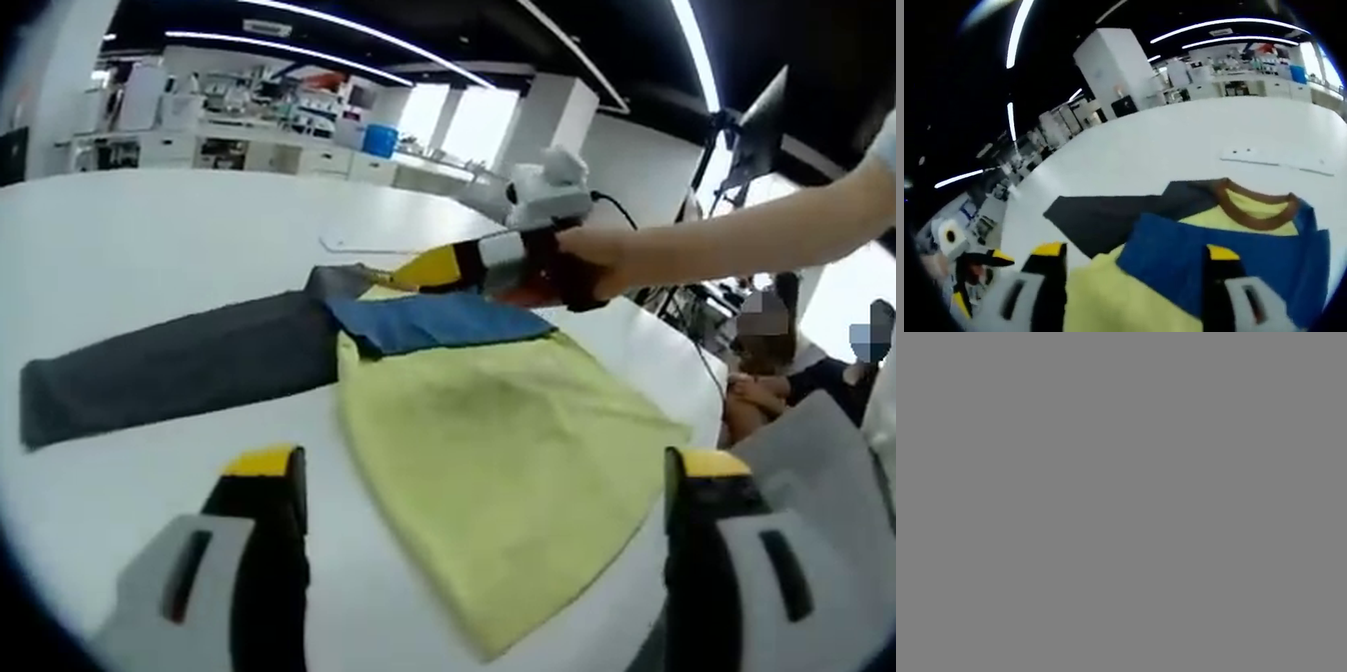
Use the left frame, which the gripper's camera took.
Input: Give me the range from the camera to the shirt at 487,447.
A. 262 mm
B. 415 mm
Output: A
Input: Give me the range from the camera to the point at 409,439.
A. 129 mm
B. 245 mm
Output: B
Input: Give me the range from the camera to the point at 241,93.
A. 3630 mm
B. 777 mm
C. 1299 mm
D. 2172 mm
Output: A
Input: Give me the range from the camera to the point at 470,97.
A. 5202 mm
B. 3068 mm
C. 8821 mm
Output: A
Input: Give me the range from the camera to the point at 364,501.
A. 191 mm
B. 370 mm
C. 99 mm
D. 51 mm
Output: A
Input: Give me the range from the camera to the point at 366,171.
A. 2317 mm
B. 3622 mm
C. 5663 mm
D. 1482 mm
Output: A
